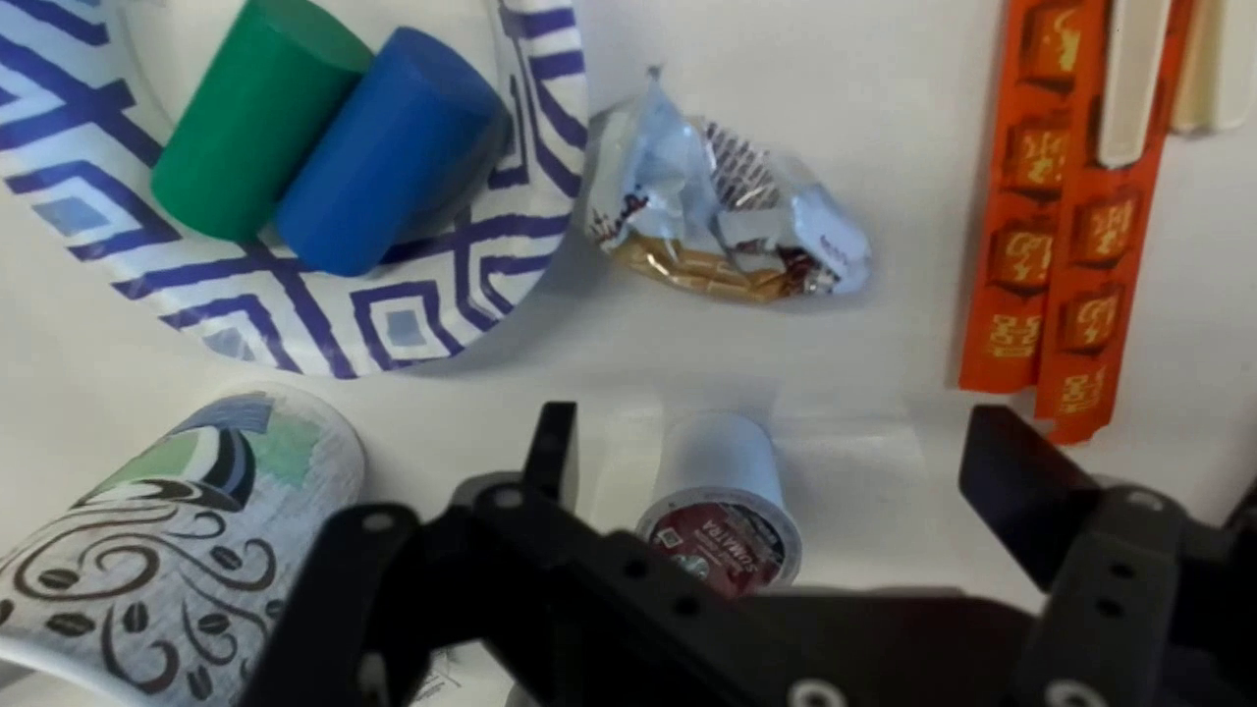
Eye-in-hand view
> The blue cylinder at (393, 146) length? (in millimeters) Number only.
66
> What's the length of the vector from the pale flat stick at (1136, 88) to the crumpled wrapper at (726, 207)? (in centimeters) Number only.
9.5
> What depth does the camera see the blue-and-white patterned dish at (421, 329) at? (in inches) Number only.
7.5
